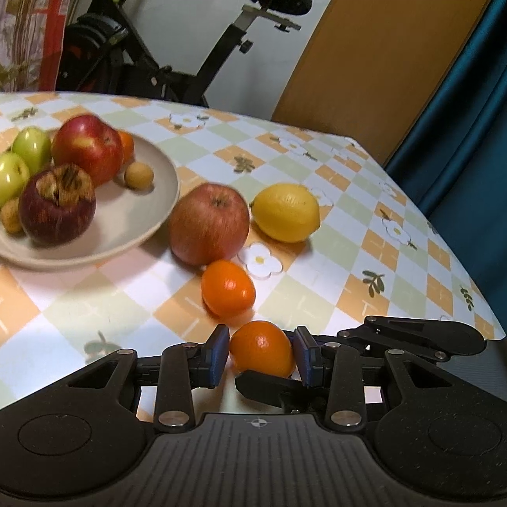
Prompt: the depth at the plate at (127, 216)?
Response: 22.7 cm

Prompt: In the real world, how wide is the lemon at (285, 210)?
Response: 5.6 cm

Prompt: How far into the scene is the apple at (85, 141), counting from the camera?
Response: 18.5 cm

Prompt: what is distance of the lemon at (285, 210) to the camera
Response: 25.0 cm

